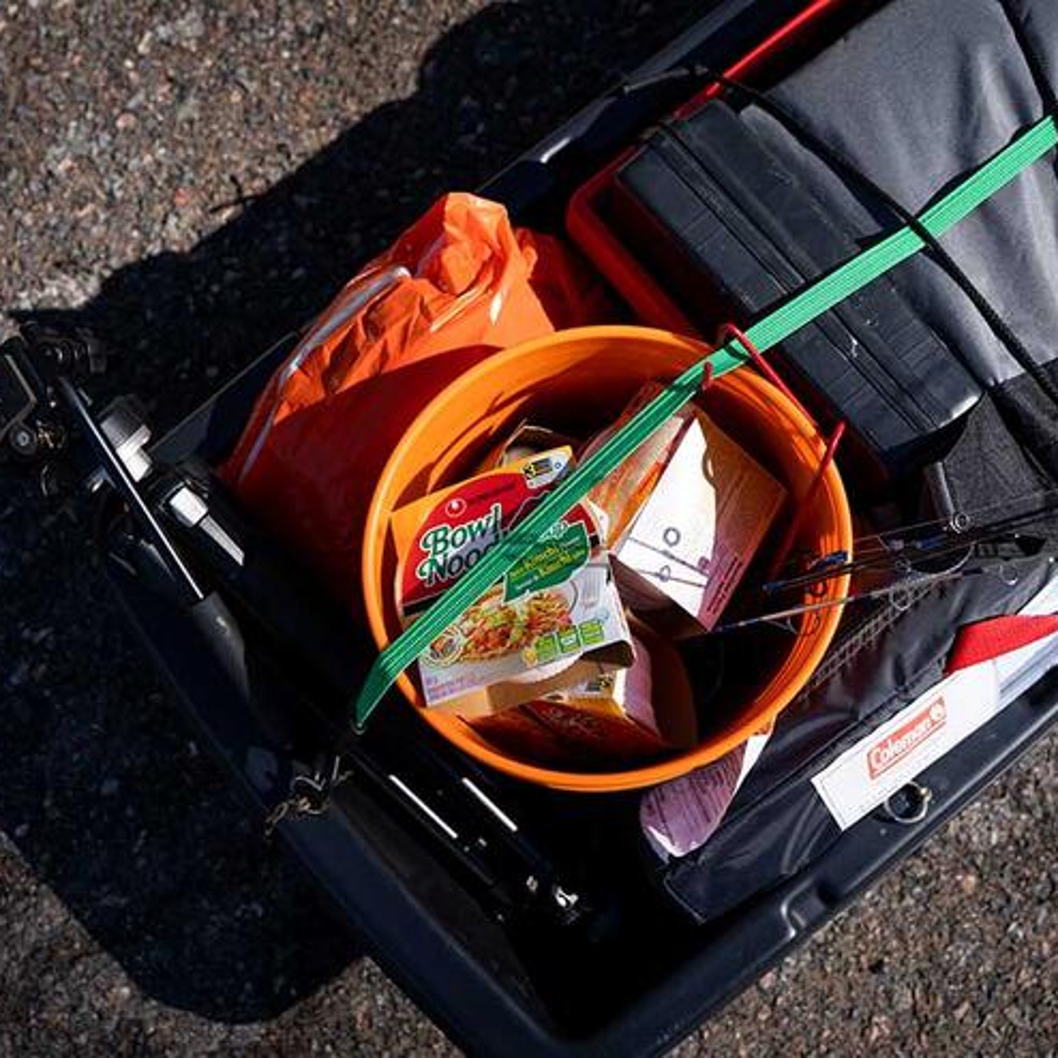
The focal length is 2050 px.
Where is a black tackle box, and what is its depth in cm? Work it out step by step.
Location: (772, 258)
Edges: (647, 138), (939, 437)
Apparent size = sqrt((939 - 647)^2 + (437 - 138)^2) = 418 px
Physical size: about 26.8 cm
Depth = focal length * physical size / apparent size = 2050 * 26.8 / 418 = 131.4 cm
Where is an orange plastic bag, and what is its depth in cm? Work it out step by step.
Location: (395, 369)
Edges: (258, 519), (515, 232)
Apparent size = sqrt((515 - 258)^2 + (519 - 232)^2) = 385 px
Physical size: about 25.4 cm
Depth = focal length * physical size / apparent size = 2050 * 25.4 / 385 = 135.2 cm
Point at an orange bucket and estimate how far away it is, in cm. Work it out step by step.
Location: (583, 410)
Edges: (429, 405), (836, 628)
Apparent size = sqrt((836 - 429)^2 + (628 - 405)^2) = 464 px
Physical size: about 29.6 cm
Depth = focal length * physical size / apparent size = 2050 * 29.6 / 464 = 130.8 cm
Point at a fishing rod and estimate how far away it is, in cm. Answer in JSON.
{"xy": [958, 577], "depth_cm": 129.3}
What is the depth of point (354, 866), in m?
1.333
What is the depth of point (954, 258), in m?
1.304
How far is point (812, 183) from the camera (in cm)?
133.2
